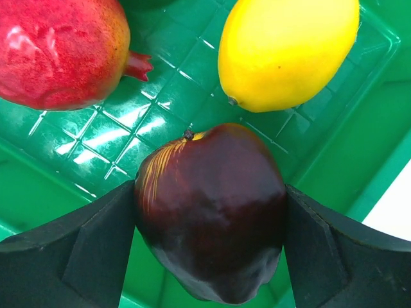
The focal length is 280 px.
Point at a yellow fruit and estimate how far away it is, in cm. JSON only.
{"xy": [286, 48], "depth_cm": 12.7}
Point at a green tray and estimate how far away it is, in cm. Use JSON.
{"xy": [392, 115], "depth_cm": 16.0}
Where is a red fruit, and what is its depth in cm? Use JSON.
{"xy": [39, 51], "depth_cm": 11.4}
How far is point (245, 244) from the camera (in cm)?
11.2
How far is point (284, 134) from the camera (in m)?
0.198
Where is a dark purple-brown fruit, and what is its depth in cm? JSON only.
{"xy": [212, 205], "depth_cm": 10.6}
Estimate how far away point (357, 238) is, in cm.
7.3
